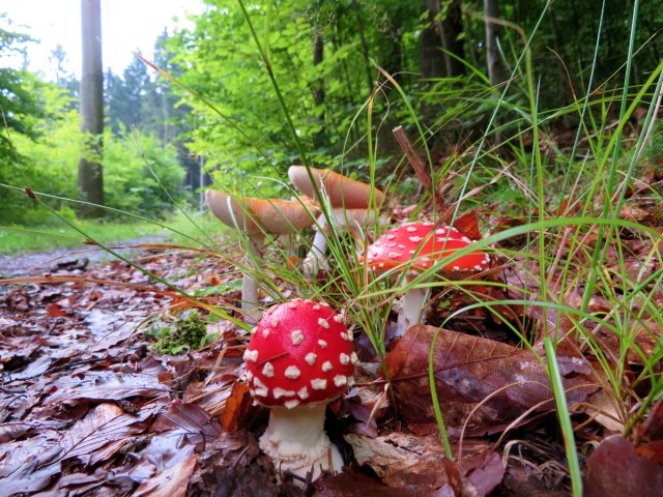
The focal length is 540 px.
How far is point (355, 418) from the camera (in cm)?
33.2
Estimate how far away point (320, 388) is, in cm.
28.2
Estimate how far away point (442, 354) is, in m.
0.321
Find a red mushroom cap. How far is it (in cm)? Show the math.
Pixel: (424, 249)
Opposite edges: (368, 247), (487, 255)
Size in the image = √((487 − 368)² + (255 − 247)²) = 119 px
Physical size ≈ 8.6 cm
Depth = focal length × physical size / size in the image = 540 × 8.6 / 119 = 39.0 cm
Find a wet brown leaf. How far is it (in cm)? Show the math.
Pixel: (476, 379)
Opposite edges: (388, 371), (594, 389)
Size in the image = √((594 − 388)² + (389 − 371)²) = 207 px
Physical size ≈ 11.8 cm
Depth = focal length × physical size / size in the image = 540 × 11.8 / 207 = 30.8 cm
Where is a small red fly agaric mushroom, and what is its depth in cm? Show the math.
Pixel: (299, 381)
Opposite edges: (299, 298), (299, 474)
Size in the image = 474 − 298 = 176 px
Physical size ≈ 9.4 cm
Depth = focal length × physical size / size in the image = 540 × 9.4 / 176 = 28.8 cm
